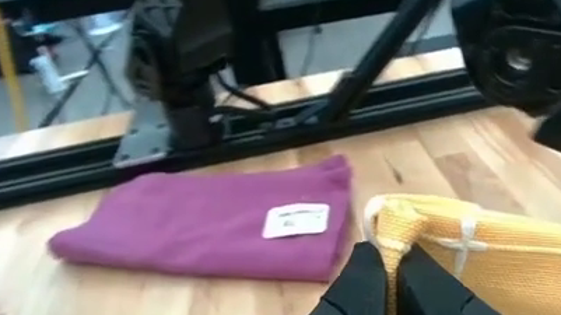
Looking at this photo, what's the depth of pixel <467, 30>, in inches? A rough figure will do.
Approx. 9 in.

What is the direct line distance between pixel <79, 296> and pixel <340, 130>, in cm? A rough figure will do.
Approx. 28 cm.

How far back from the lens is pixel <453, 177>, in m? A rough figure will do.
Approx. 0.39 m.

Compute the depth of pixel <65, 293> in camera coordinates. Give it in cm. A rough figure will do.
Approx. 37 cm.

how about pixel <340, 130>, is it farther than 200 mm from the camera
Yes.

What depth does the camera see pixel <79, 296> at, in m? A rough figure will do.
Approx. 0.36 m.

